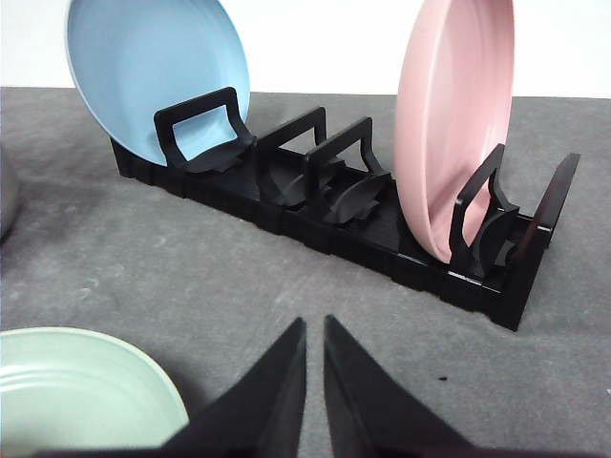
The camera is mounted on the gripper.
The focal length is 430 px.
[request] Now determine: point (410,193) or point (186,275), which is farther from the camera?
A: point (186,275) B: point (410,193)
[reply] A: point (186,275)
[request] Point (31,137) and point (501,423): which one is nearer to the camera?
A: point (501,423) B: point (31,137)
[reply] A: point (501,423)
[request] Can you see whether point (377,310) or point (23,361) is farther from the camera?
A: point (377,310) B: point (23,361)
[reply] A: point (377,310)
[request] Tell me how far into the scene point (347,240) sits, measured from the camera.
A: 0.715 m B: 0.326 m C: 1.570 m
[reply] B: 0.326 m
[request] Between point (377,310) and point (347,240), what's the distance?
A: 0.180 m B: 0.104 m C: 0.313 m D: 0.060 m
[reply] D: 0.060 m
